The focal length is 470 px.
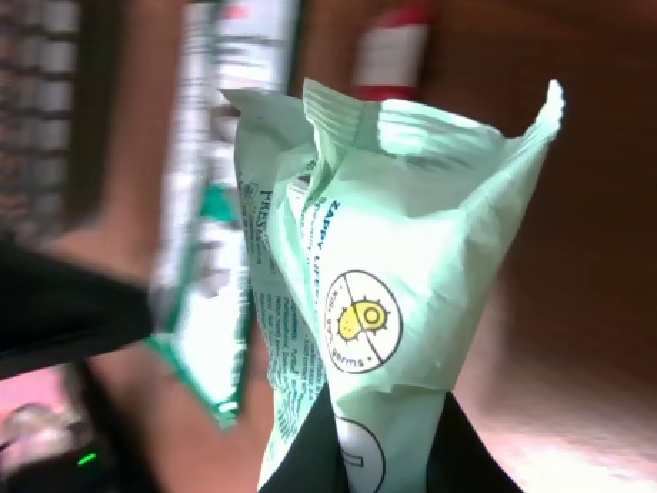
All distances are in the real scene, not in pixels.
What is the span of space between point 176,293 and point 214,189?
0.092 meters

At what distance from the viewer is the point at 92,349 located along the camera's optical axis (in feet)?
0.464

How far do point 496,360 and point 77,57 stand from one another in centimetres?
47.6

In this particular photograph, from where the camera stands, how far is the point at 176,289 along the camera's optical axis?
342 mm

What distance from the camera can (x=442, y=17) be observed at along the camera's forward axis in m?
0.179

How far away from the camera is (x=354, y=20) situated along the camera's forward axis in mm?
218

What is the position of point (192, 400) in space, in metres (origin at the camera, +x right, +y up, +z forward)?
(-0.101, -0.116, 0.360)

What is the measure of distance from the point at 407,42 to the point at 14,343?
0.166 metres

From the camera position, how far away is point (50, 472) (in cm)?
43.0

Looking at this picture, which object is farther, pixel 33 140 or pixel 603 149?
pixel 33 140

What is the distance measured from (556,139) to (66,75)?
18.36 inches

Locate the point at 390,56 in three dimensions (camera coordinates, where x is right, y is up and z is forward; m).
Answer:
(0.026, 0.078, 0.188)

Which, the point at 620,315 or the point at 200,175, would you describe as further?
the point at 200,175

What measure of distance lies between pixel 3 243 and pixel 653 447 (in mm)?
181

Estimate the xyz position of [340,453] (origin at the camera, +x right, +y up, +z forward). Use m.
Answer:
(0.002, -0.028, 0.063)

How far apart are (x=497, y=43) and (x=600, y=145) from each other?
55 mm

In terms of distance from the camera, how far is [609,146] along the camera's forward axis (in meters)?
0.132

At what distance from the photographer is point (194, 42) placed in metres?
0.318

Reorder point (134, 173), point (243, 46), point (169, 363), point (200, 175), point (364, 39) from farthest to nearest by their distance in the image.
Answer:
point (134, 173)
point (169, 363)
point (200, 175)
point (243, 46)
point (364, 39)

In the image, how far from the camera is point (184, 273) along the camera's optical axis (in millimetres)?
332

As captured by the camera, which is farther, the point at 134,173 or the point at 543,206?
the point at 134,173

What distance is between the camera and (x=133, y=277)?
45.8 centimetres

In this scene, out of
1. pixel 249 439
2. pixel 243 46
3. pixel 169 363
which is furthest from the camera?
pixel 169 363
